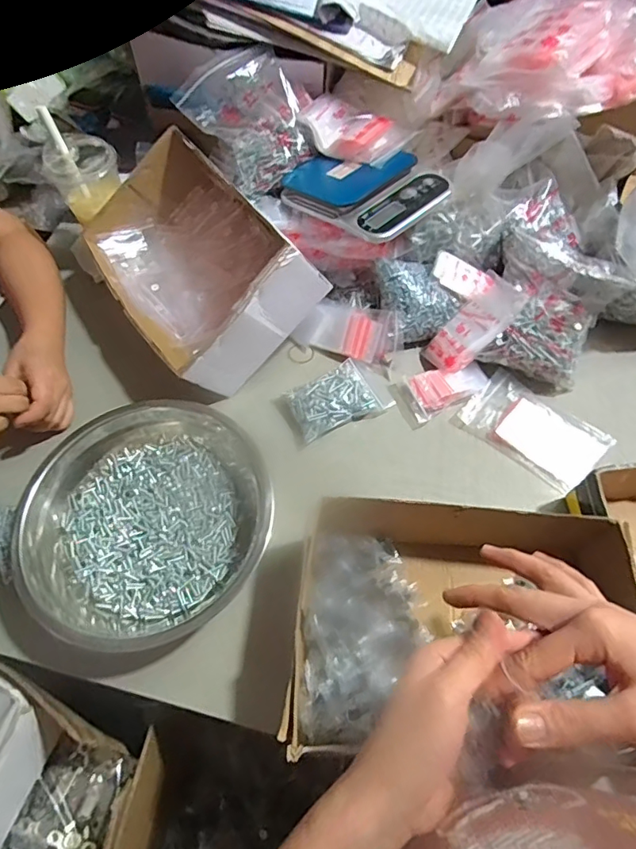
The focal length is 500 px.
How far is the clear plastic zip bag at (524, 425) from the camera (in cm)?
58.8
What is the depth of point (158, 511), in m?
0.49
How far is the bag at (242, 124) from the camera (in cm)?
68.3
